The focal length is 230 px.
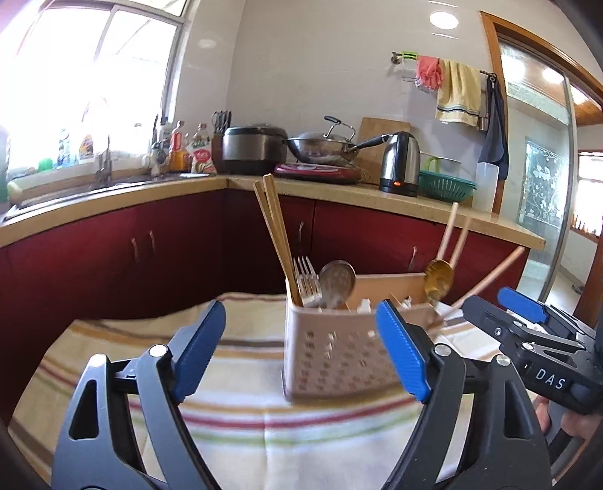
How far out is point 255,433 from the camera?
0.583 feet

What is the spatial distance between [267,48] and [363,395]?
1.76 metres

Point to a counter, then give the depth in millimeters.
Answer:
[377,196], 611 millimeters

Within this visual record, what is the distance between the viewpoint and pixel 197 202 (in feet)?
2.29

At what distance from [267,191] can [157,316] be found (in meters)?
0.64

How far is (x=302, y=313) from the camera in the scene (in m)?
0.18

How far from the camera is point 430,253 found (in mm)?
591

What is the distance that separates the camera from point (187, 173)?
982 millimetres

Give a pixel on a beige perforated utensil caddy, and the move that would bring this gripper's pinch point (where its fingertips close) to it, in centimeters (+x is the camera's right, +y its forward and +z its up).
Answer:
(332, 362), offset (2.9, 6.9, -7.9)

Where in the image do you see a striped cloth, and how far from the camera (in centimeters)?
(241,426), 18.4 centimeters

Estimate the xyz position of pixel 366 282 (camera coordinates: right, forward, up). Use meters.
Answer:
(0.070, 0.241, -0.043)

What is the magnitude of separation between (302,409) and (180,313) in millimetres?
309

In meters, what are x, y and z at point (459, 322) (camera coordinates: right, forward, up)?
(0.332, 0.386, -0.167)

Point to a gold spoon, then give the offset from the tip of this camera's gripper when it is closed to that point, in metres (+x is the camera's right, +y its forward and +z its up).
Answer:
(437, 279), offset (0.158, 0.104, -0.007)

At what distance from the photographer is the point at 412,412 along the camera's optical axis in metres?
0.20

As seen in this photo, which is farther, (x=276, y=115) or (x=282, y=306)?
(x=276, y=115)

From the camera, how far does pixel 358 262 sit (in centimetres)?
69.2

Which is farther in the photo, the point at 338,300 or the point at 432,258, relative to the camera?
the point at 432,258

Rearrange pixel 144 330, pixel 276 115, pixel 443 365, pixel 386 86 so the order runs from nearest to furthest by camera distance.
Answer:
pixel 443 365 < pixel 144 330 < pixel 386 86 < pixel 276 115

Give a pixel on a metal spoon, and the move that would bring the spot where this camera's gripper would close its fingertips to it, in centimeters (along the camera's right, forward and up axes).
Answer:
(336, 279), offset (3.4, 8.8, 0.0)

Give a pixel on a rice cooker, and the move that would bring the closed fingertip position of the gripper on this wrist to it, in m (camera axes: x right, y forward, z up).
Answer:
(254, 149), offset (-0.193, 0.764, 0.423)

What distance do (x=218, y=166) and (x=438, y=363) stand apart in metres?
1.13

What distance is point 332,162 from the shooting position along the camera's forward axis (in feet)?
2.83
